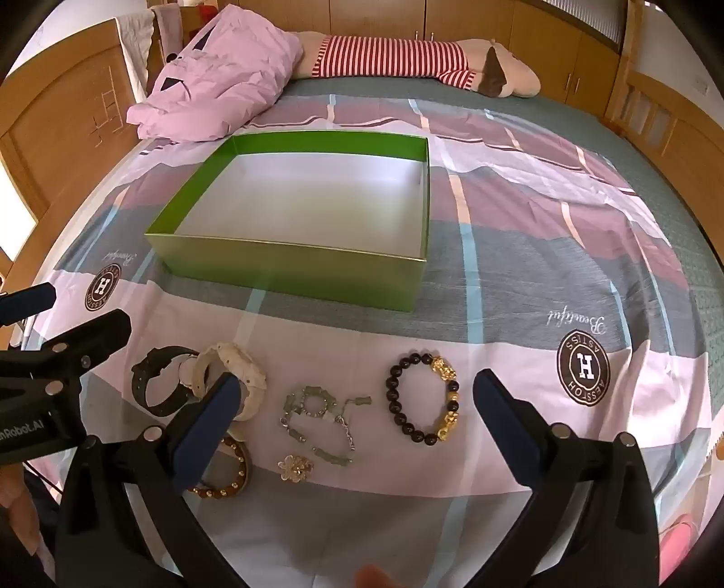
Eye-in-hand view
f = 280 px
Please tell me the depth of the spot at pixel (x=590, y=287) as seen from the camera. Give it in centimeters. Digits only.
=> 24.9
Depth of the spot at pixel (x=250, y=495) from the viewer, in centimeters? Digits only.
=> 15.9
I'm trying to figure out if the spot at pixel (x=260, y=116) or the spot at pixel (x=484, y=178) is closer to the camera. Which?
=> spot at pixel (x=484, y=178)
